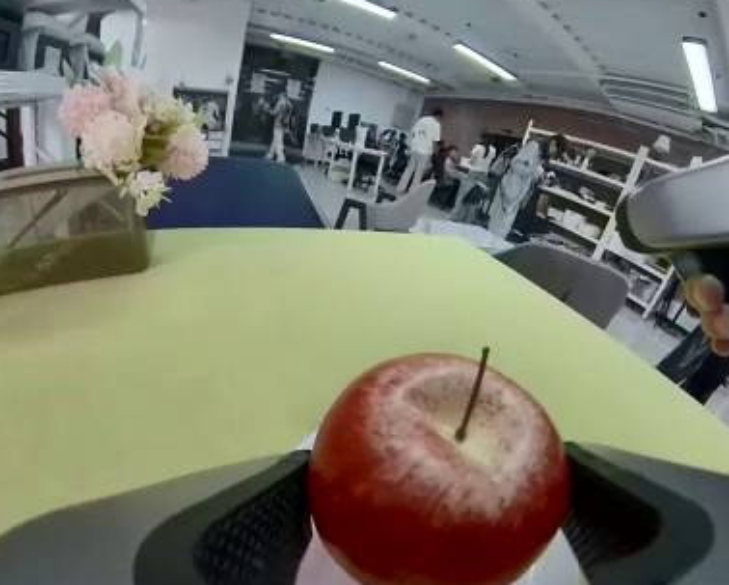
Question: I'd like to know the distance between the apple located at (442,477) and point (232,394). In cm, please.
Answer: 16.5

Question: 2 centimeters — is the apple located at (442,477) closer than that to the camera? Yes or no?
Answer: no

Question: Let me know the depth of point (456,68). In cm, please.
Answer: 470.8

